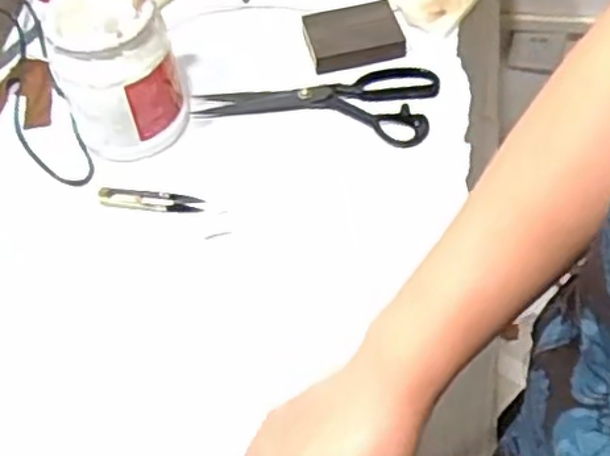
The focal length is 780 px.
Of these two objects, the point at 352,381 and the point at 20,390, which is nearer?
the point at 352,381

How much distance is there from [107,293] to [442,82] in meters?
0.42

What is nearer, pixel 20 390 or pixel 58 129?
pixel 20 390

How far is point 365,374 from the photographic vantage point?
41.8 cm

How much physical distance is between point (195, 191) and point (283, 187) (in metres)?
0.09

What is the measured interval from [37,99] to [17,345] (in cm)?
33.1

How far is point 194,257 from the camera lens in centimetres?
74.3

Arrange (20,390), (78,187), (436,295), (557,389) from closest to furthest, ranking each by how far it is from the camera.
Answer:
1. (557,389)
2. (436,295)
3. (20,390)
4. (78,187)

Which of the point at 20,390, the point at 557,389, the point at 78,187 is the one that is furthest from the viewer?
the point at 78,187

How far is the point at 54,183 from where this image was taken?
2.590 ft

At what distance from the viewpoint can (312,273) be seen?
0.73 m

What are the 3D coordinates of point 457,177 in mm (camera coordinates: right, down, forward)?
(149, -50, 770)

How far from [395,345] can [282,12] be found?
615 mm

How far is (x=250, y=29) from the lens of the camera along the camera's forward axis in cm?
93.9

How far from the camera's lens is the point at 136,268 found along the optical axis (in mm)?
741

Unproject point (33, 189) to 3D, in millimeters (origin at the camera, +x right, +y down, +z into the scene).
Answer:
(-275, -39, 784)

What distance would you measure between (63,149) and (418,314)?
1.773 ft

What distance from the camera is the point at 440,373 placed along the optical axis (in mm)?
410

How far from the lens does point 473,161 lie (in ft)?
2.54

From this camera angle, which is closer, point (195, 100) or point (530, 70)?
point (195, 100)

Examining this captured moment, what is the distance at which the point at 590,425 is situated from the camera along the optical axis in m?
0.30

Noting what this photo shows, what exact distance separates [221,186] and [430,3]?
35.6 centimetres

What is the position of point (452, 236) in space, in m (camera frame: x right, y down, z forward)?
(0.078, 0.005, 0.417)
